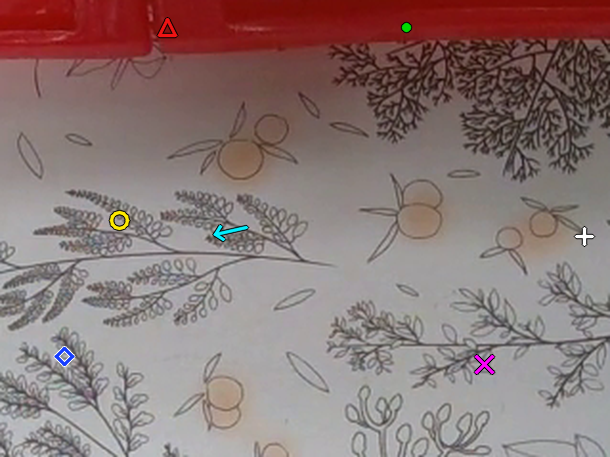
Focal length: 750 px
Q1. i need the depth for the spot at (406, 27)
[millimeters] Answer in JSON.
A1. {"result_mm": 167}

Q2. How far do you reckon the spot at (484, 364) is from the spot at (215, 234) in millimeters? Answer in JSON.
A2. {"result_mm": 75}

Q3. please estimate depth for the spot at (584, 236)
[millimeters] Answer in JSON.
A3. {"result_mm": 197}

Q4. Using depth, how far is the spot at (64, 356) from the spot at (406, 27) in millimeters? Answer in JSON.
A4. {"result_mm": 116}

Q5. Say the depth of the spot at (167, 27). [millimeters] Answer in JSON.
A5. {"result_mm": 160}

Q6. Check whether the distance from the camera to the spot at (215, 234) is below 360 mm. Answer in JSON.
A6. {"result": true}

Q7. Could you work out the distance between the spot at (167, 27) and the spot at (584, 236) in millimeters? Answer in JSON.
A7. {"result_mm": 115}

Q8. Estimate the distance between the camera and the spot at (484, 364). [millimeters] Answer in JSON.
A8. {"result_mm": 193}

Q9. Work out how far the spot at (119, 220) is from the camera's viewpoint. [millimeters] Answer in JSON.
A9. {"result_mm": 191}

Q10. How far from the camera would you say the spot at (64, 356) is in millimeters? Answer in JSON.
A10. {"result_mm": 188}

